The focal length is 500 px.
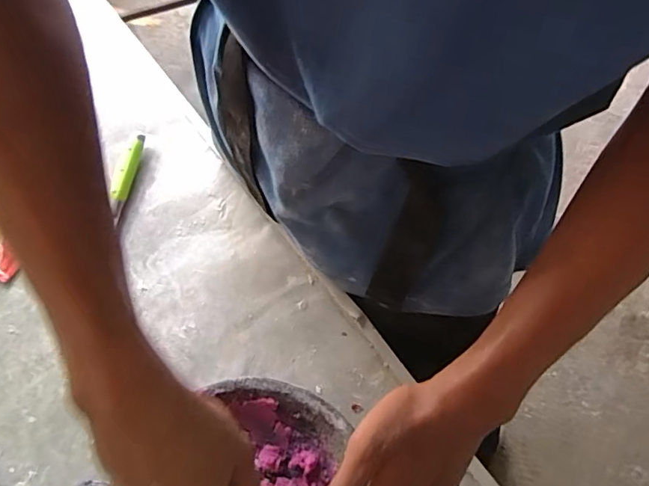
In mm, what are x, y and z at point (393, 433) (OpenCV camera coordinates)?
(44, 121, 318)

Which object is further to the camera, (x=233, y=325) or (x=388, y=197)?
(x=233, y=325)

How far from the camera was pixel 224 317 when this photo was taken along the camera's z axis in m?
0.474

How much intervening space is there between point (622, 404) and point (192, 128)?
41.02 inches

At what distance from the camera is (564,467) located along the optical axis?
103.5cm

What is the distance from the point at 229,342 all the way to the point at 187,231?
0.129 meters

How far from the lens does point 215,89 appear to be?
1.304 feet

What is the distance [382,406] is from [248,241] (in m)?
0.237

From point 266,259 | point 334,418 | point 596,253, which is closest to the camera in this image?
point 596,253

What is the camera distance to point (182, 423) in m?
0.255

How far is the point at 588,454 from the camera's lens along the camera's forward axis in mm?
1040

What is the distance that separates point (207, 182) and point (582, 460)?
97.3 centimetres

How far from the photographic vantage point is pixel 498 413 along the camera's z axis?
330mm

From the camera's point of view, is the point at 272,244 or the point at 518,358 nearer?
the point at 518,358

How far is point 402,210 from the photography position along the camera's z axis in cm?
35.8

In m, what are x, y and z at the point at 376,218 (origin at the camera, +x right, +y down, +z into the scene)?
(0.039, -0.018, 0.372)

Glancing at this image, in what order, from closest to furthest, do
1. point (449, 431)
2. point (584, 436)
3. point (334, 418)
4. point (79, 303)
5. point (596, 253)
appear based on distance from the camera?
point (79, 303) < point (596, 253) < point (449, 431) < point (334, 418) < point (584, 436)

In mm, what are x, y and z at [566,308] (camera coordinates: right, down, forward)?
(145, 40, 303)

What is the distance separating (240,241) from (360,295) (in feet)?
0.443

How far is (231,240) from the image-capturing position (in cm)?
50.9

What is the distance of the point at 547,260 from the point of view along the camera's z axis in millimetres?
317

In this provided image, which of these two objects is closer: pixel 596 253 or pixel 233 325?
pixel 596 253

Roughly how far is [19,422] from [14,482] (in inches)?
2.00
